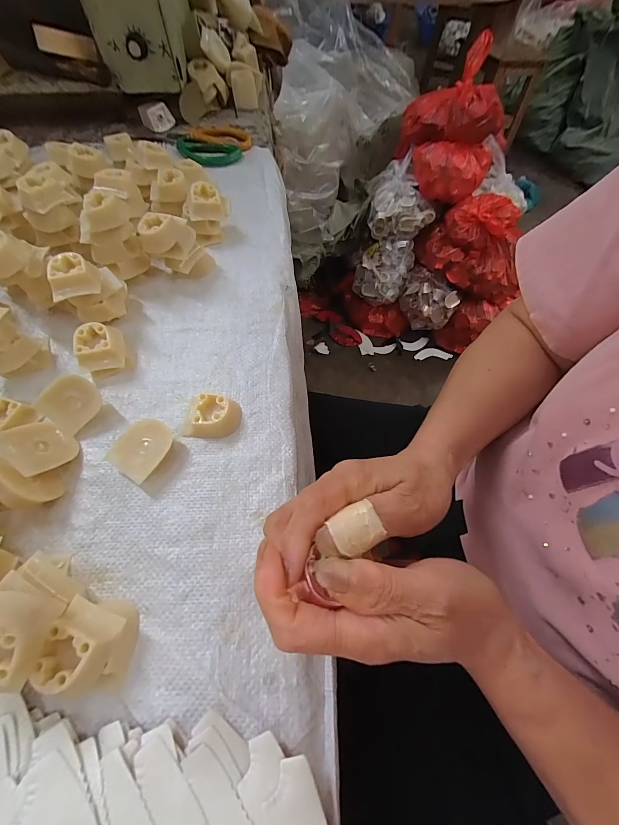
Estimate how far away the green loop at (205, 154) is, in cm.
48.0
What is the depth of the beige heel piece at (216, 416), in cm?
28.1
